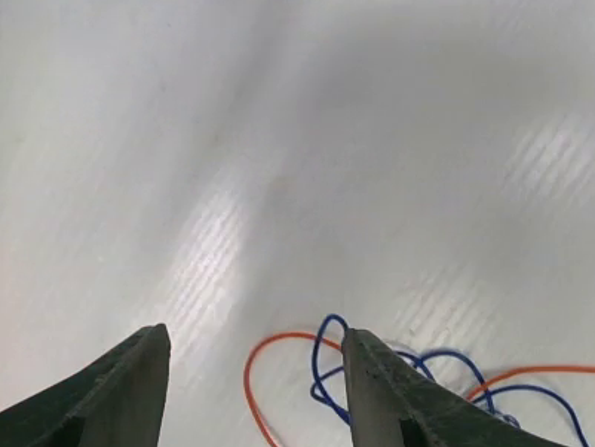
What depth does the camera see point (377, 345) at?
about 126 millimetres
How far back from the lens is point (63, 60)?
about 211 millimetres
Determine the distance from point (244, 254) to point (66, 49).
about 98 millimetres
What depth does the camera see point (66, 49) at?
about 211 millimetres
If I'm looking through this camera, how far away is point (61, 46)?
about 211 millimetres
How much distance separates the camera from point (543, 45)?
about 203 millimetres
Find the real distance, not the image one, between point (342, 207) and point (543, 45).
about 86 millimetres
